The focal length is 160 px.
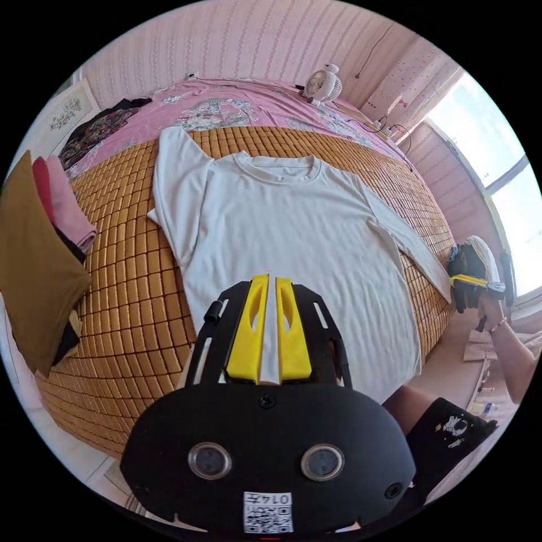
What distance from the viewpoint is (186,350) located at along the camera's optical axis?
0.698ft

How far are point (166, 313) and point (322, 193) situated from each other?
1.371ft

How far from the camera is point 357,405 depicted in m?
0.04

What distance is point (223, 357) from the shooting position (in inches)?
2.55

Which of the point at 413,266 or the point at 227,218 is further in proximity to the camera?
the point at 413,266

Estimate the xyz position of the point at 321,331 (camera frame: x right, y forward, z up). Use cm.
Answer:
(2.6, 7.8, -2.9)

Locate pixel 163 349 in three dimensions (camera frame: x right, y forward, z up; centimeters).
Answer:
(-17.3, 20.3, -11.6)

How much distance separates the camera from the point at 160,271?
9.19 inches

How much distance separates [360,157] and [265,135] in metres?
0.40

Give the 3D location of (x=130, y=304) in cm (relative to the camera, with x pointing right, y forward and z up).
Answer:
(-24.2, 20.6, -4.7)

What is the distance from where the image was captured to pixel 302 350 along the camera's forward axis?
0.07 metres

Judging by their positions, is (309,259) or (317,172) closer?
(309,259)

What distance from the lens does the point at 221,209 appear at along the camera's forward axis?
0.28 meters

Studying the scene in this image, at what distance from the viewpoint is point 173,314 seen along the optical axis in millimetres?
221

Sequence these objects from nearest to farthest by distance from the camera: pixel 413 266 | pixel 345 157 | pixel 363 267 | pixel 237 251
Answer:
pixel 237 251
pixel 363 267
pixel 413 266
pixel 345 157

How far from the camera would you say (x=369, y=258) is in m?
0.33

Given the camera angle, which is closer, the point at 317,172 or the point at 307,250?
the point at 307,250

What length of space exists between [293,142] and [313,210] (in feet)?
0.95

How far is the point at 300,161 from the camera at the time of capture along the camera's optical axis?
1.195 feet

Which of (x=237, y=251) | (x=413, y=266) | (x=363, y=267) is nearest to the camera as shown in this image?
(x=237, y=251)

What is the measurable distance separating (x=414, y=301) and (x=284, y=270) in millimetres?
405

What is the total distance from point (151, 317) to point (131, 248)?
13.8cm

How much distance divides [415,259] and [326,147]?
48.4 cm
